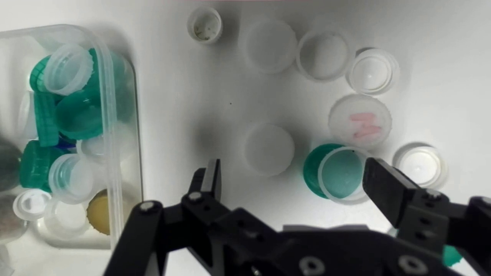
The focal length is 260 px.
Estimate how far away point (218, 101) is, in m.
0.208
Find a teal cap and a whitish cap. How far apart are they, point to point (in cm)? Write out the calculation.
Teal cap: at (313, 170), depth ≈ 19.1 cm
Whitish cap: at (269, 150), depth ≈ 19.6 cm
Difference across the image ≈ 3.5 cm
Depth difference = 19.6 - 19.1 = 0.5 cm
Distance = √(difference across the image² + depth difference²) = √(3.5² + 0.5²) = 3.5 cm
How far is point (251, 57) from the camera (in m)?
0.200
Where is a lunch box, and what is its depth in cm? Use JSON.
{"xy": [109, 126], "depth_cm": 17.6}
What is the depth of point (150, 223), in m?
0.097
